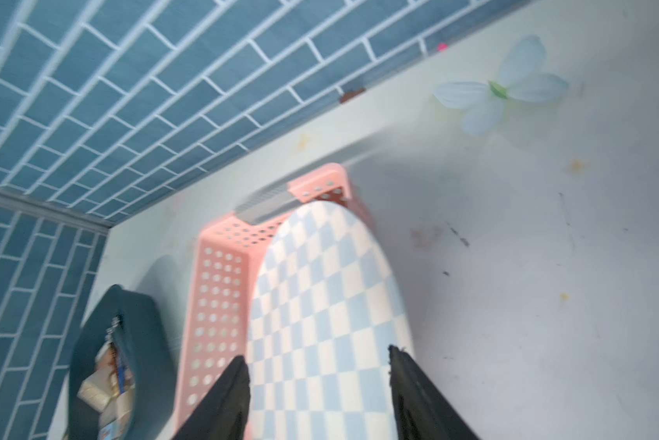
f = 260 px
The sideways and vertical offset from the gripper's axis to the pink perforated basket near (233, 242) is 11.0 centimeters left and 10.2 centimeters down.
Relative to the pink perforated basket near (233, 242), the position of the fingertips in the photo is lower.
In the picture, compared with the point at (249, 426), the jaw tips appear higher.
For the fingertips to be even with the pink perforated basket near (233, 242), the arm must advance 23.7 centimeters.
